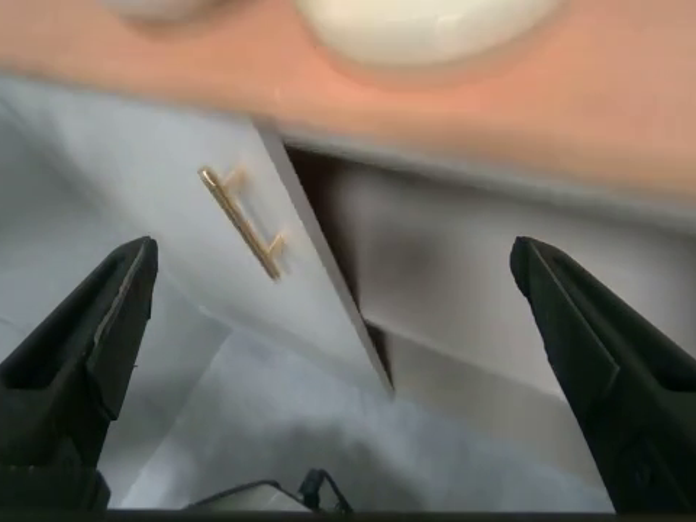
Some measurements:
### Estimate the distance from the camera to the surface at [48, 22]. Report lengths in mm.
Approx. 424mm

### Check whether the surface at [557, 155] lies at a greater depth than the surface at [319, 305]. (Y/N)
N

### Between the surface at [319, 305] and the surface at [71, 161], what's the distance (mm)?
Approx. 342mm

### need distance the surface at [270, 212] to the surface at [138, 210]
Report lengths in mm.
Approx. 276mm

